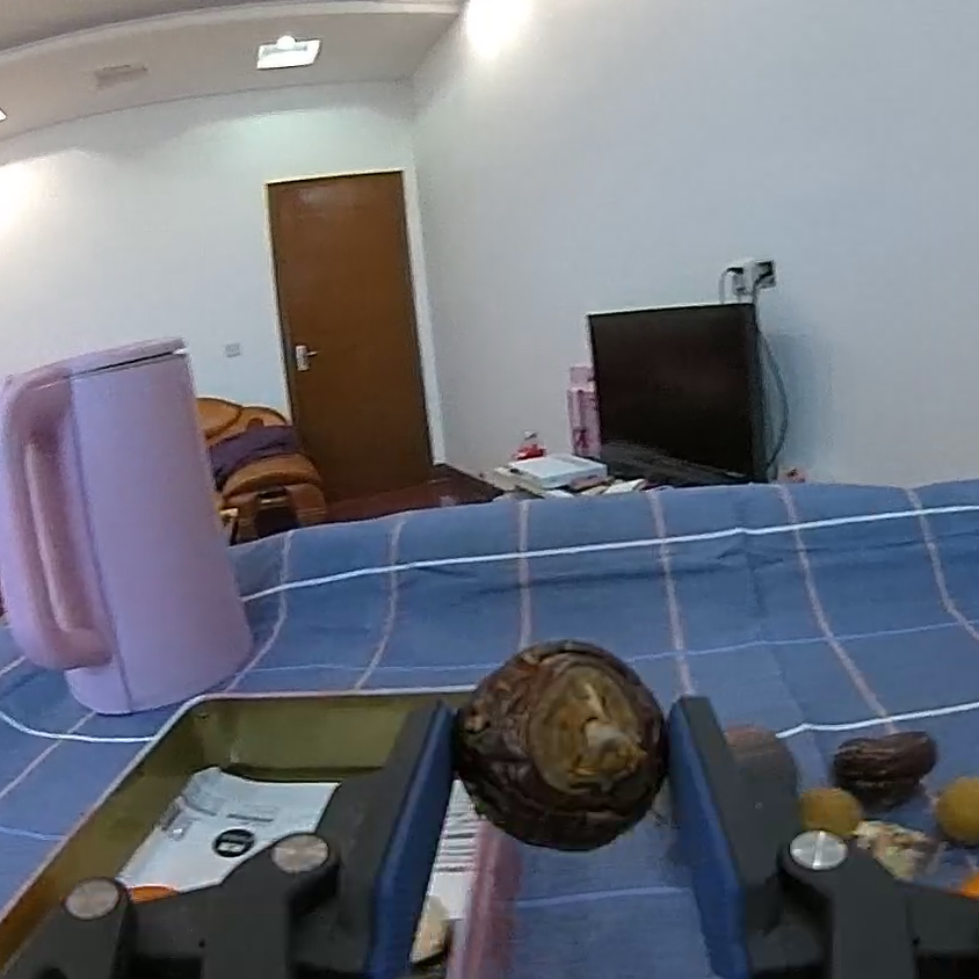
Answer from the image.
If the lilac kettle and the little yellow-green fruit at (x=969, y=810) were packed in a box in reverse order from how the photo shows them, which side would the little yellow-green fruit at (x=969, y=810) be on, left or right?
left
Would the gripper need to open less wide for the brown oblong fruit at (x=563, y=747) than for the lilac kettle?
yes
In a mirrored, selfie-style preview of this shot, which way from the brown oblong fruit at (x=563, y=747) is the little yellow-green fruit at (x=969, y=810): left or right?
left
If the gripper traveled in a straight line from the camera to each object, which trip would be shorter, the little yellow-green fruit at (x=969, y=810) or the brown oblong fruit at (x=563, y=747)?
the brown oblong fruit
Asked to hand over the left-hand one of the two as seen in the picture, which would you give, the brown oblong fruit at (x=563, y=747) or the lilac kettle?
the lilac kettle
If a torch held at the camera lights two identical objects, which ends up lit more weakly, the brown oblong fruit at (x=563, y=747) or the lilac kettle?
the lilac kettle
